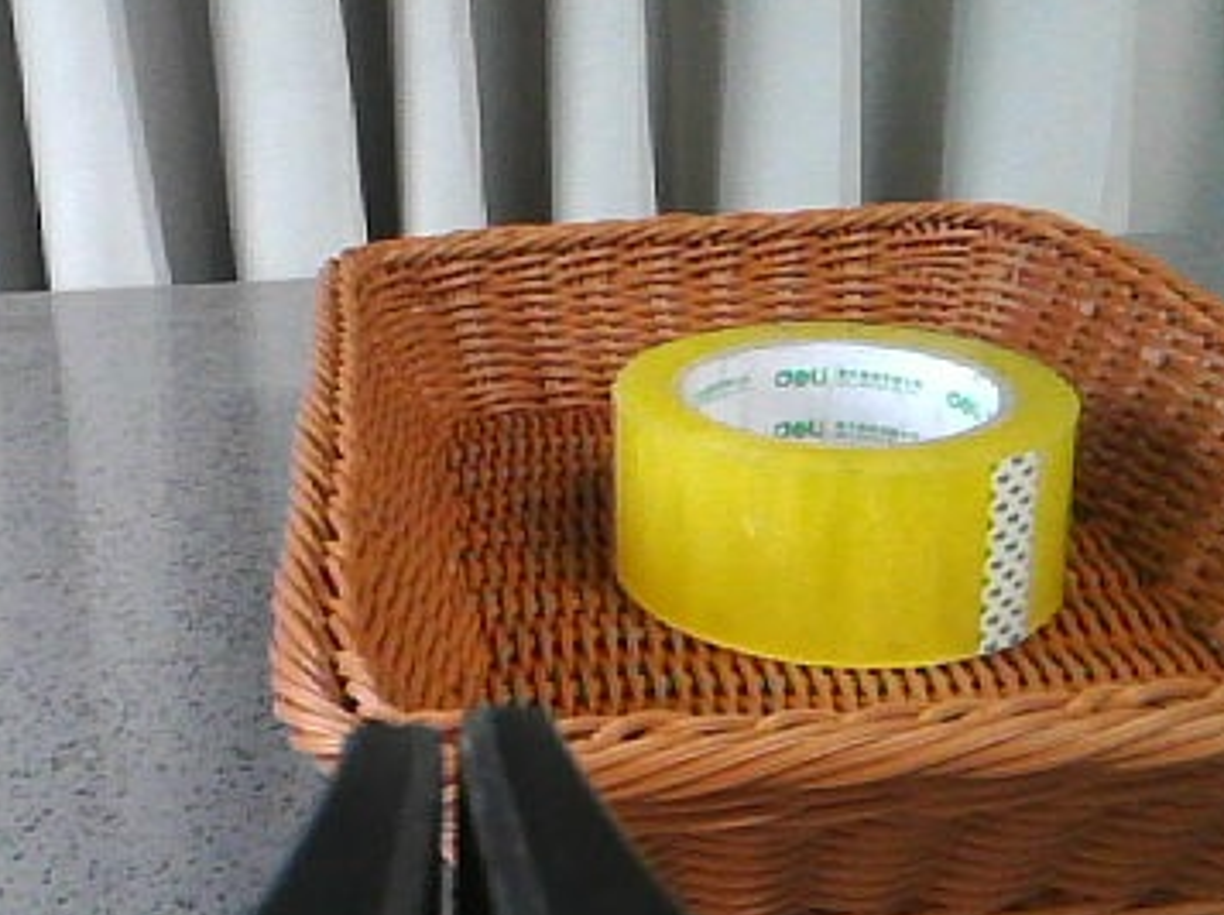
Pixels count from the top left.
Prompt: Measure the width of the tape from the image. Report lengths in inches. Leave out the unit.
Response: 4.2

